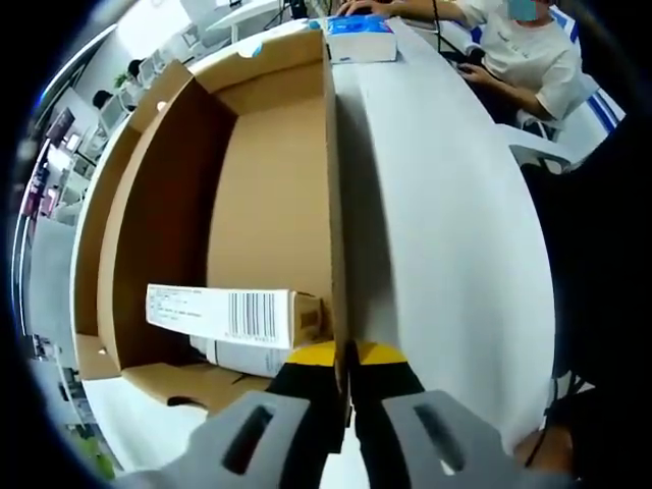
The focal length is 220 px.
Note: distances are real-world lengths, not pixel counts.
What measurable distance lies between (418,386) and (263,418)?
53 millimetres

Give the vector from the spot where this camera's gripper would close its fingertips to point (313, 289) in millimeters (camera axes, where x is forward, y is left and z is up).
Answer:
(34, 17, 17)

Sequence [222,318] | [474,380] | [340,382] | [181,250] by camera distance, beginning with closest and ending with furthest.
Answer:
[340,382]
[222,318]
[474,380]
[181,250]

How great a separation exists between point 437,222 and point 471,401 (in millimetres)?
161

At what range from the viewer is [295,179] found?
18.4 centimetres

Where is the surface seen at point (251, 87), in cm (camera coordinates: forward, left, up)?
(18.1, 10.0, 17.9)

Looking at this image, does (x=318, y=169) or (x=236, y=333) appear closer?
(x=236, y=333)

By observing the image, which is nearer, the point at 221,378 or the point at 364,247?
the point at 221,378

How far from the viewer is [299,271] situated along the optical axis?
163 millimetres

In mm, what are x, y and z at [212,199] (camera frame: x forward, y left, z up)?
(192, 132, 47)

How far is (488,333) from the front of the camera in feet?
0.440

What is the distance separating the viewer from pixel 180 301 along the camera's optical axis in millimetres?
100

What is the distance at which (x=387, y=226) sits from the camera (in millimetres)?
167

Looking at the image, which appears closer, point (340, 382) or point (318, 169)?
point (340, 382)

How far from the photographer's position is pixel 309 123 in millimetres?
201

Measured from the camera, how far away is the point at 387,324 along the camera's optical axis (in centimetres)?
14.8

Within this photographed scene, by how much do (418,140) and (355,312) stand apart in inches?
6.69

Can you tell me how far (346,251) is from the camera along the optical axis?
16.6 centimetres

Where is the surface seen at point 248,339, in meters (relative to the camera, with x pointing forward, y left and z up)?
(0.091, 0.044, -0.046)

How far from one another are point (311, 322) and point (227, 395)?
0.224ft

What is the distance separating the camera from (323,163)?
18.5 cm

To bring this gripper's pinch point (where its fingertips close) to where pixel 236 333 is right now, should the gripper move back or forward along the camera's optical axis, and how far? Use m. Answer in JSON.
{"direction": "back", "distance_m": 0.032}

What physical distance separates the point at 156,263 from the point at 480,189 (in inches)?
11.47

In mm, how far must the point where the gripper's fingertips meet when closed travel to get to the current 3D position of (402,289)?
60

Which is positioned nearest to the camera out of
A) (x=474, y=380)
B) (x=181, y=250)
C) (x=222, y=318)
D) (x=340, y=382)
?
(x=340, y=382)

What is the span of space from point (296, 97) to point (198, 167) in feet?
0.453

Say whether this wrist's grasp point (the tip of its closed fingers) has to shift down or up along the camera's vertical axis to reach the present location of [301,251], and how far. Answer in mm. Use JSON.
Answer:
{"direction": "up", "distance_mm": 46}
